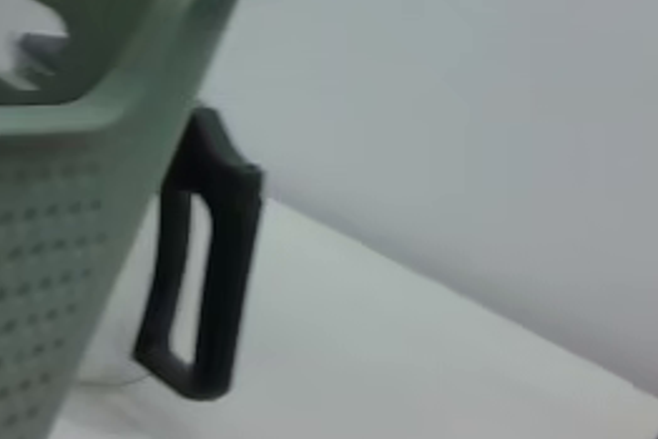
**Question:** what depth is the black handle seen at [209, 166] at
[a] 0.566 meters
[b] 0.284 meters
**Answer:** [a] 0.566 meters

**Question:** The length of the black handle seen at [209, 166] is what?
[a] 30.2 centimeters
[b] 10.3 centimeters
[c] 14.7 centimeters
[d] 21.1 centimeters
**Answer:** [b] 10.3 centimeters

